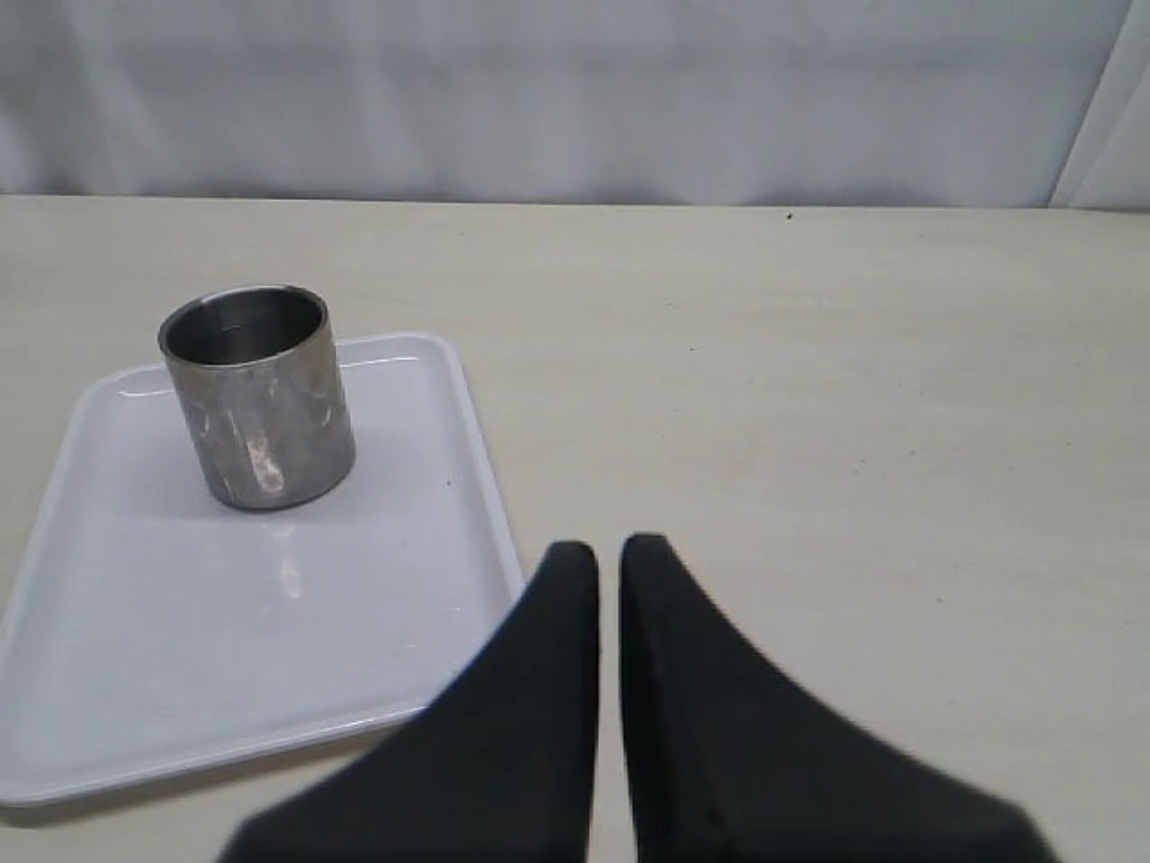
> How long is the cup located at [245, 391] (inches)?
4.2 in.
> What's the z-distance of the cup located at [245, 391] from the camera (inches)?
14.9 in.
